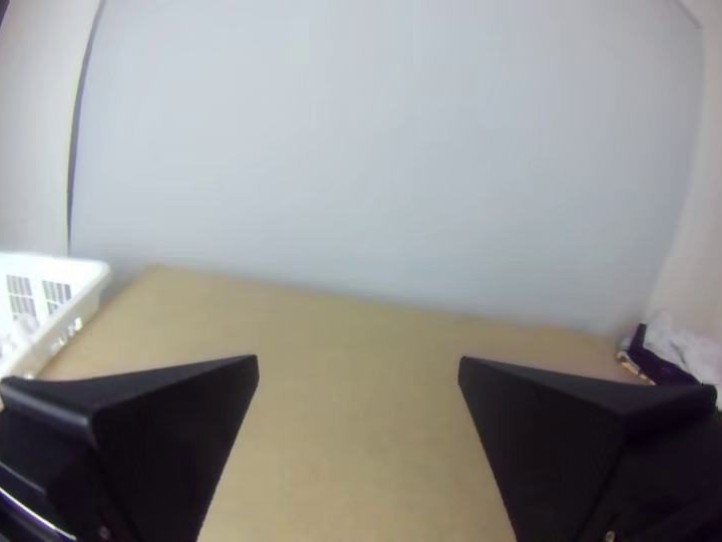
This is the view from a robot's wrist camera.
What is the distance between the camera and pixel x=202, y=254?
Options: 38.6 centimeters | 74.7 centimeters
74.7 centimeters

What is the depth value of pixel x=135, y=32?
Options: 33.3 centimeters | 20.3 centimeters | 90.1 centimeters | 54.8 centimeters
54.8 centimeters

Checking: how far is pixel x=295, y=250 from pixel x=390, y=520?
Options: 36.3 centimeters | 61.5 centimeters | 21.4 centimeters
61.5 centimeters

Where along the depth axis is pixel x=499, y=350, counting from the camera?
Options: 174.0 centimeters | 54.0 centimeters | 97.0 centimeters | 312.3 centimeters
54.0 centimeters

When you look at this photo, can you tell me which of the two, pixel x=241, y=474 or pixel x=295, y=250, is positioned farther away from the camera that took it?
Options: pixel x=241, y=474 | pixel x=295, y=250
pixel x=295, y=250

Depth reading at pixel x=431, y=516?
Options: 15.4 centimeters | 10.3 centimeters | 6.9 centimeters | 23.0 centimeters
23.0 centimeters

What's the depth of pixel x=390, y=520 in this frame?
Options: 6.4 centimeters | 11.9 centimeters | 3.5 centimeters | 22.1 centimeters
22.1 centimeters

